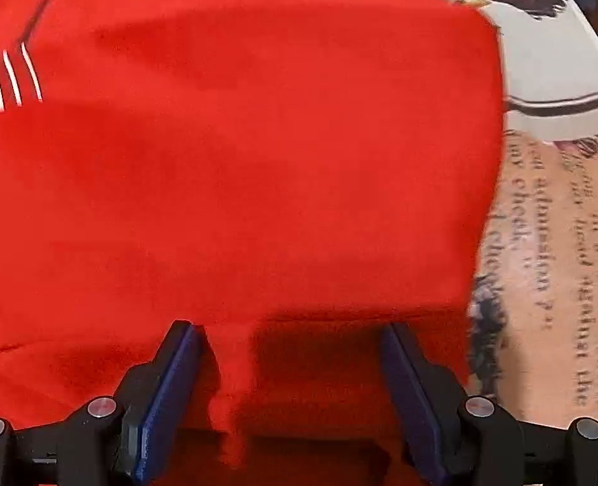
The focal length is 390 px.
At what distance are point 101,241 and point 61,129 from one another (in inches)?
2.23

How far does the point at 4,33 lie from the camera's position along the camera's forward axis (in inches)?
7.07

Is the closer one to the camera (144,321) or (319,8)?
(144,321)

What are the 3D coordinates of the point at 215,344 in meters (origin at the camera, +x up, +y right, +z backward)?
(-0.030, -0.024, -0.110)

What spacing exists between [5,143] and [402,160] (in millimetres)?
168

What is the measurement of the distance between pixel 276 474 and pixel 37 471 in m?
0.07

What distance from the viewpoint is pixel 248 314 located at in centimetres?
11.3

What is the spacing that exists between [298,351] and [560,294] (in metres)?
0.11

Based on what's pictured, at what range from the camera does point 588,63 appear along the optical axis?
0.614 feet

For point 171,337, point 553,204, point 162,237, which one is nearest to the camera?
point 171,337

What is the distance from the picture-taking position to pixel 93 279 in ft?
0.38

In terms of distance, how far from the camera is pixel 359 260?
12.0 cm

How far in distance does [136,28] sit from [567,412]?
24.4 cm

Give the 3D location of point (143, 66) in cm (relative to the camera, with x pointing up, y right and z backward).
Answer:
(7.4, -6.5, -14.2)

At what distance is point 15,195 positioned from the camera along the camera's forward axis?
0.412 feet

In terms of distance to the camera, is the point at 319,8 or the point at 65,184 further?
the point at 319,8

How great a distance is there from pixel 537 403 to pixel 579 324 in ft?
0.12

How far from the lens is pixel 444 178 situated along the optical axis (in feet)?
0.43

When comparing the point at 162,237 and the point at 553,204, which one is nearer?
the point at 162,237

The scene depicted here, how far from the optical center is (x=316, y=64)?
14.4cm

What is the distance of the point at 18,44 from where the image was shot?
159 mm

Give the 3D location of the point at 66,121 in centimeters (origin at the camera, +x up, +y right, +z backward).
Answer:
(5.0, -9.6, -13.5)

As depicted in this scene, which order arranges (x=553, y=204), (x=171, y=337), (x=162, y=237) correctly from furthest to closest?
(x=553, y=204) → (x=162, y=237) → (x=171, y=337)
